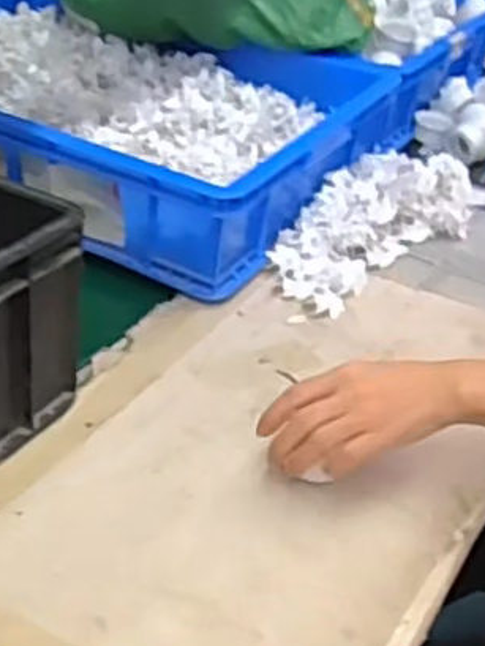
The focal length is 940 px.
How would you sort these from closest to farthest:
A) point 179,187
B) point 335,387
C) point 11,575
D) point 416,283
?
point 11,575
point 335,387
point 179,187
point 416,283

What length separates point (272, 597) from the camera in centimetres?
60.9

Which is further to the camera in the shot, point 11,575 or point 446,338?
point 446,338

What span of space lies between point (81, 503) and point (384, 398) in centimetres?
23.1

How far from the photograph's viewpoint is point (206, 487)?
0.691m

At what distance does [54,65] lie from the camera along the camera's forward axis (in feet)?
3.620

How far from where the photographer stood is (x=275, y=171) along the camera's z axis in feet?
3.024

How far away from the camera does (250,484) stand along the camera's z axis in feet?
2.289

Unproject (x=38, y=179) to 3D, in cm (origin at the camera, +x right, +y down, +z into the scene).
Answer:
(-20.3, -14.2, 94.2)

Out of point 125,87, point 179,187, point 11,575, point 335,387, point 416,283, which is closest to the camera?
point 11,575

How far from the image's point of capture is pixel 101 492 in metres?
0.675

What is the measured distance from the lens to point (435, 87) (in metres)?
1.344

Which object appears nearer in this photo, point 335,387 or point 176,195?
point 335,387

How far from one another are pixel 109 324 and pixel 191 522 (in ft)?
1.076

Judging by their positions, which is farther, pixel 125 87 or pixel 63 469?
pixel 125 87

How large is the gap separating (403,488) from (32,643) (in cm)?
30.7

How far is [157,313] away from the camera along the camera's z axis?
0.879 m

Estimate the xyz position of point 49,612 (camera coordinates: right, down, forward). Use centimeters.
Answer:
(-12.1, 18.2, 57.6)

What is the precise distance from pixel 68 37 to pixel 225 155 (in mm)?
268

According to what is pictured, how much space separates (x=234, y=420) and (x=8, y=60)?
1.794ft

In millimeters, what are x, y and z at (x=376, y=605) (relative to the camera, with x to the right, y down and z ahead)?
(88, 186, 611)

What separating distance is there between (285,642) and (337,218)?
548 mm

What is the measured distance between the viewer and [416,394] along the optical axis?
2.259ft
